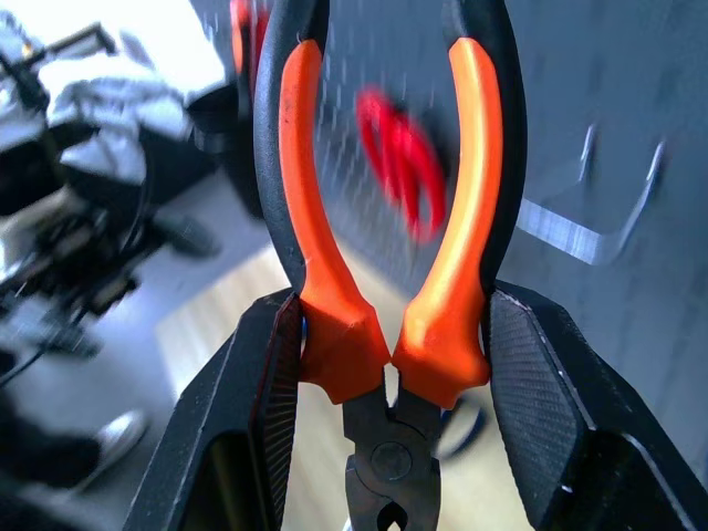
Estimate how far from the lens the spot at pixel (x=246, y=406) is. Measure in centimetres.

6.1 cm from the camera.

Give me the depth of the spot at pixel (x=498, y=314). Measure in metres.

Close to 0.085 m.

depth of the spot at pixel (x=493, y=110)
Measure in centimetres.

8.7 cm from the camera.

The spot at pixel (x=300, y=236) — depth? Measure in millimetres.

It's 89 mm away.

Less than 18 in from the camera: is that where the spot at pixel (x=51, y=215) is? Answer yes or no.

Yes.

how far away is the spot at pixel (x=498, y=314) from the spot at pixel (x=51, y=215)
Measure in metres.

The distance is about 0.238 m.

